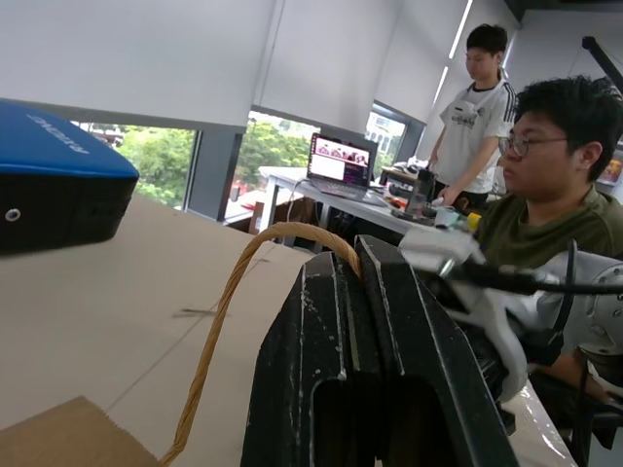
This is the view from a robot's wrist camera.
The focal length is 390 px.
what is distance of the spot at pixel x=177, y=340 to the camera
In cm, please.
36
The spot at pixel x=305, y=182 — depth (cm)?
158
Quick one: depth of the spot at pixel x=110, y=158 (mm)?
489
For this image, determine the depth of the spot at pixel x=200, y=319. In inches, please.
16
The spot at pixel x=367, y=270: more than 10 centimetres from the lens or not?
no
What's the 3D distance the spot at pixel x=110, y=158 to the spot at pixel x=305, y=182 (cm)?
112
